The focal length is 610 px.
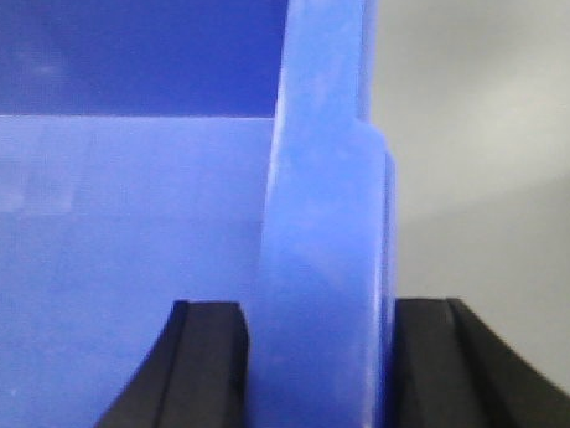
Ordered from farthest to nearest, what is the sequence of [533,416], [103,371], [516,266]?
[516,266] → [103,371] → [533,416]

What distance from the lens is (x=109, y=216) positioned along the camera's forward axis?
1.011 ft

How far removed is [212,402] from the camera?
3.38 inches

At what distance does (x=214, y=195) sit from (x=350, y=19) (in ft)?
0.673

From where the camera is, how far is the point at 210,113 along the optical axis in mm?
319

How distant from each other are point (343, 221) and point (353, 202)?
0.013m

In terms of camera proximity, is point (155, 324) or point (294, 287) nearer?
point (294, 287)

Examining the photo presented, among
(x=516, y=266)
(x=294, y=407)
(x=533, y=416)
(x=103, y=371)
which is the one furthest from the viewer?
(x=516, y=266)

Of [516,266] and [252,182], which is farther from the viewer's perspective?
[516,266]

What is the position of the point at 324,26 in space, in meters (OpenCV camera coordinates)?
(0.007, -0.033, 0.107)

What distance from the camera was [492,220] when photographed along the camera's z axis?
4.074 ft

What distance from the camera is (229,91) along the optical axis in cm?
29.3

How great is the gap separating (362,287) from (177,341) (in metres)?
0.032

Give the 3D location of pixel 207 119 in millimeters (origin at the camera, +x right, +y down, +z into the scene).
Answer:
(-41, -50, 323)

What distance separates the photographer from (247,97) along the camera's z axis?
297 mm

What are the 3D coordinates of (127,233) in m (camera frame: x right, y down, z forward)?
(-0.076, 0.009, 0.302)

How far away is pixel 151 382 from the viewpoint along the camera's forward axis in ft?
0.289

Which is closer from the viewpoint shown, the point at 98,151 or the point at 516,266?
the point at 98,151

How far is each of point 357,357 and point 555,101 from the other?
1590 millimetres

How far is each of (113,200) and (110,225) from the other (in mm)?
13

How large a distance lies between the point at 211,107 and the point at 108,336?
4.71 inches

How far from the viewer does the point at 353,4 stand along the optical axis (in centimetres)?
10.9

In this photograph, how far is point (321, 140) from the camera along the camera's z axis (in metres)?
0.097
